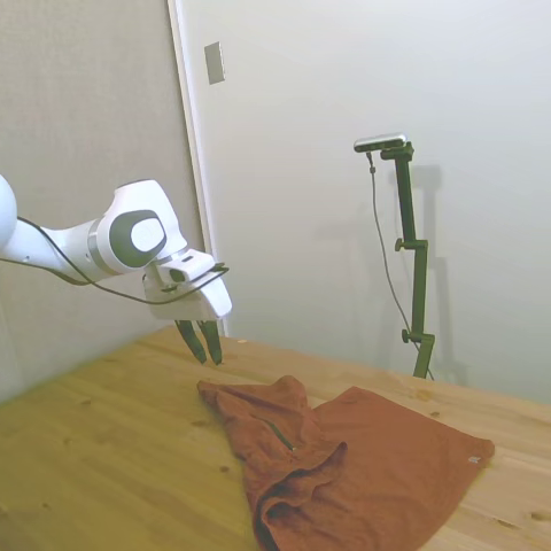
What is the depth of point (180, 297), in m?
0.803
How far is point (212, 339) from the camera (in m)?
0.820
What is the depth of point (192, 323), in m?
0.849
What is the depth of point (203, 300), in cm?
75.5
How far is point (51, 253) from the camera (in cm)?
69.6
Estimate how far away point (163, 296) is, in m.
0.840
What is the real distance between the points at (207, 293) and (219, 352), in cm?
15.3
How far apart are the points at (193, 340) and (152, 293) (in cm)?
11.7
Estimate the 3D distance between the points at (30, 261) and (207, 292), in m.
0.266
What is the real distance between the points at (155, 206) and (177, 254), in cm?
8.6
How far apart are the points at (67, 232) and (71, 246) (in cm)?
3.2
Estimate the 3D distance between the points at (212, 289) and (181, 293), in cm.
7.7
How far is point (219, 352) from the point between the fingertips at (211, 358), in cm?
2.7
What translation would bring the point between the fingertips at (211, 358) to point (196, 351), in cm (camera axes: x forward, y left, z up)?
0.3, 2.8, 1.2
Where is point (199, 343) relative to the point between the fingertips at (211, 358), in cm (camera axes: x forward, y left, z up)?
0.2, 2.4, 2.7
